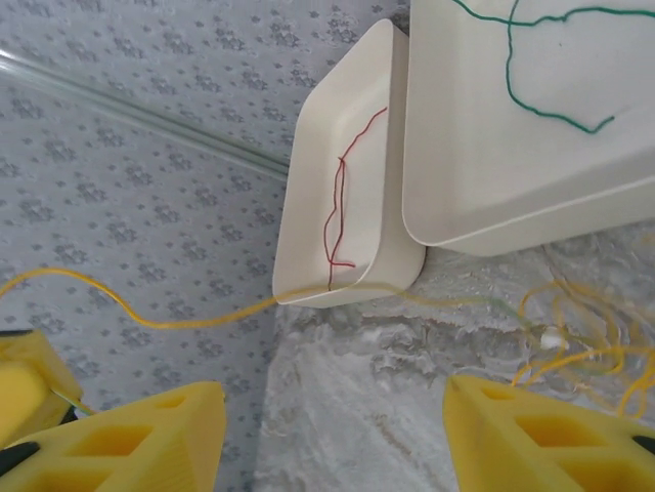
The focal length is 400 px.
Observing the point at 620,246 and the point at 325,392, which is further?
the point at 325,392

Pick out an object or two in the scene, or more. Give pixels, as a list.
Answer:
- single red cable (336,210)
- yellowish strand (154,322)

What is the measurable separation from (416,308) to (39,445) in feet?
1.31

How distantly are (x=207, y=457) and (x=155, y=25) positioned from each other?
2.206 ft

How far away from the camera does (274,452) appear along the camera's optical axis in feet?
2.03

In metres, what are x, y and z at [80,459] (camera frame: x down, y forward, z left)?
(0.033, 0.061, 0.038)

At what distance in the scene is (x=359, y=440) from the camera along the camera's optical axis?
1.505 feet

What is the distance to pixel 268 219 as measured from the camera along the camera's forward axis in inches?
34.38

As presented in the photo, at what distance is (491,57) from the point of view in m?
0.43

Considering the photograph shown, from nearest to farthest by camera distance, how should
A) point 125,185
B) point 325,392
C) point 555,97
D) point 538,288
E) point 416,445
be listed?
1. point 538,288
2. point 555,97
3. point 416,445
4. point 325,392
5. point 125,185

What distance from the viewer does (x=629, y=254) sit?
272mm

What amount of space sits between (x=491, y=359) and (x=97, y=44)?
2.380ft

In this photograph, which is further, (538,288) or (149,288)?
(149,288)

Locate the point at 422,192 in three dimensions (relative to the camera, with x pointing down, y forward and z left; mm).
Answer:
(-53, 388, -90)

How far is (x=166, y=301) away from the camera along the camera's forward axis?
71.7 centimetres

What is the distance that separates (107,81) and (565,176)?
0.75 meters

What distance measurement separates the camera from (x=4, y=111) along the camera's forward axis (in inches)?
25.89

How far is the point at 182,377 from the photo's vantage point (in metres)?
0.70
